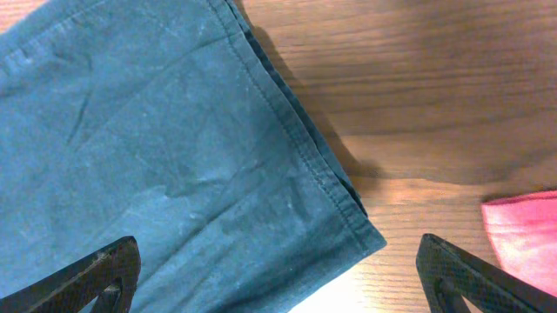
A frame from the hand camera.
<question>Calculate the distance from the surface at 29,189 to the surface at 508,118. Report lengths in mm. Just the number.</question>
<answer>360</answer>
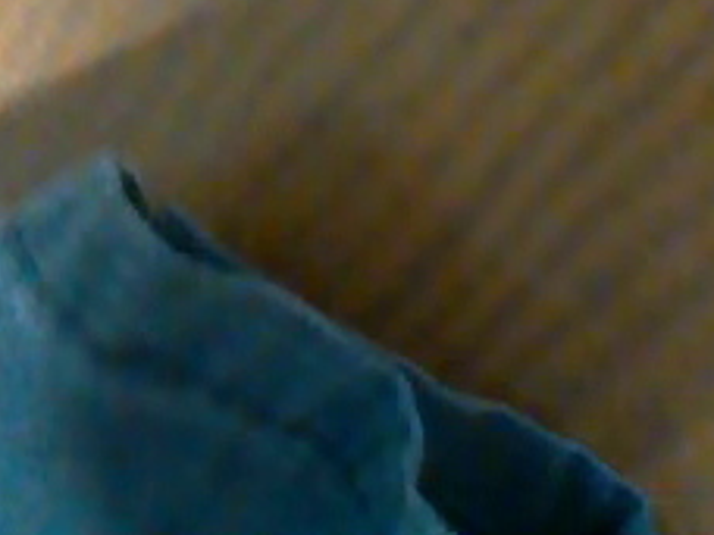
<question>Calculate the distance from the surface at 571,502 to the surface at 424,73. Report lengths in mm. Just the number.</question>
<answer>41</answer>
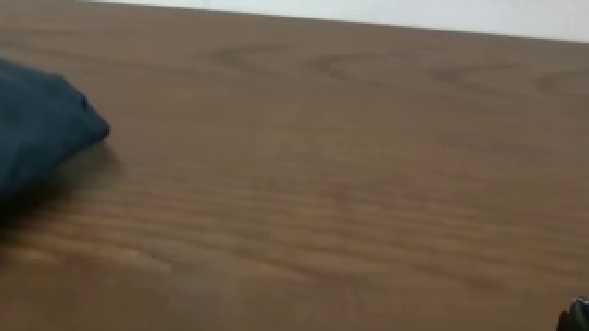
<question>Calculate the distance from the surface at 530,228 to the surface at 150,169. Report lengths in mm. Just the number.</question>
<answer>242</answer>
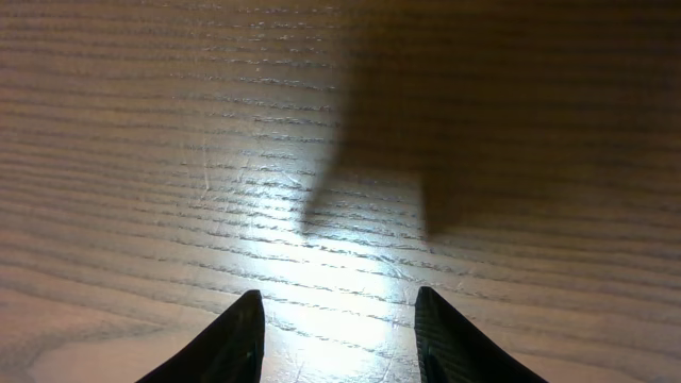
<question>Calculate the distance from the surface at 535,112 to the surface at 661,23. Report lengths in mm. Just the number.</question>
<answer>33</answer>
